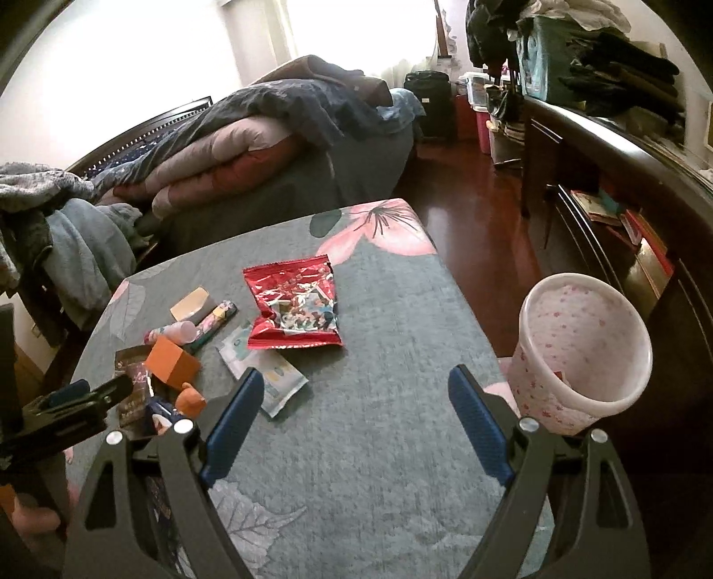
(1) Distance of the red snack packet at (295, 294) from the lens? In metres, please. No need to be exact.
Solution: 0.25 metres
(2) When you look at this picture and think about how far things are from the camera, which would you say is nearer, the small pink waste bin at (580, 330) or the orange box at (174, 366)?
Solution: the orange box
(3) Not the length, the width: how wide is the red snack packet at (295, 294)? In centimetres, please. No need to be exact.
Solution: 7 centimetres
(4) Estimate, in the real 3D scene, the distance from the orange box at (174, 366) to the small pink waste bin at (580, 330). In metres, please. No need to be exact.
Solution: 0.57 metres
